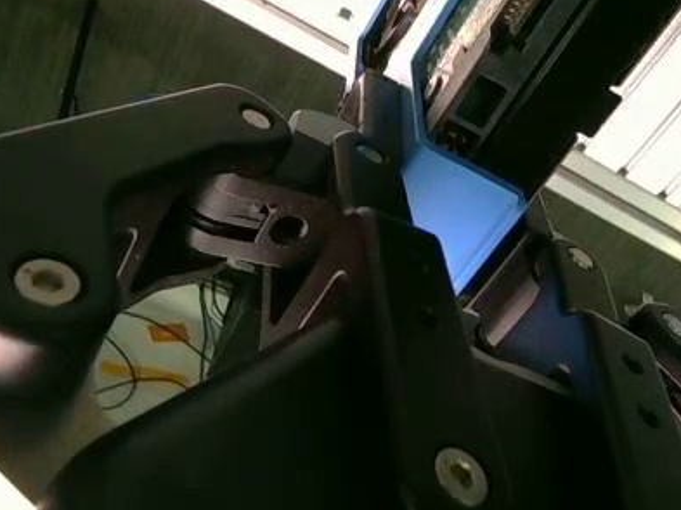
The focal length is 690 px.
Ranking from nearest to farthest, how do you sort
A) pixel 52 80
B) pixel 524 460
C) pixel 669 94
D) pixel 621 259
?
pixel 524 460
pixel 669 94
pixel 52 80
pixel 621 259

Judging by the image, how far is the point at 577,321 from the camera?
106mm

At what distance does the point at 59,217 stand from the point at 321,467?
0.039 metres

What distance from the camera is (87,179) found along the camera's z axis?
0.083 m

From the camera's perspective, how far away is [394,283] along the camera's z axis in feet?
0.285

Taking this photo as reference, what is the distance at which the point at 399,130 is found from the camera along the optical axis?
5.35 inches

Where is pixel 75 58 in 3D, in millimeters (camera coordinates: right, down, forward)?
(-501, -373, 1295)

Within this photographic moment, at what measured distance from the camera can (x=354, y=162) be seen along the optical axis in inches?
4.48

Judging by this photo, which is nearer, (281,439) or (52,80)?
(281,439)

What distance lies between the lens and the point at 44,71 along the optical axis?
1.378m

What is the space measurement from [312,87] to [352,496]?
1325 millimetres

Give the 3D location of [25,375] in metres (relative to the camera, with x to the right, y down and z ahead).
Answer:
(-0.031, 0.012, 0.069)

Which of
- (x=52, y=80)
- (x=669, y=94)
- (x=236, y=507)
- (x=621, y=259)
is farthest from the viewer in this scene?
(x=621, y=259)

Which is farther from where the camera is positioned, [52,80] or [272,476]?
[52,80]

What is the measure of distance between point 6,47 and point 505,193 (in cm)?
146.2

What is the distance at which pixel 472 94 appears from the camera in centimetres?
12.8

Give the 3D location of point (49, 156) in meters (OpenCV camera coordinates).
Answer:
(-0.035, -0.012, 0.084)

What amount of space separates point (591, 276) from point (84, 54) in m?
1.401

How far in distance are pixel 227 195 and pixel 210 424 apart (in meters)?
0.048

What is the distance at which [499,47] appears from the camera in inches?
4.79

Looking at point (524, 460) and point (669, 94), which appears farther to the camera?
point (669, 94)

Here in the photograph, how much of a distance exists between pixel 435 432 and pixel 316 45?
0.430 metres

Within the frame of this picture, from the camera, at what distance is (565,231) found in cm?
148.3
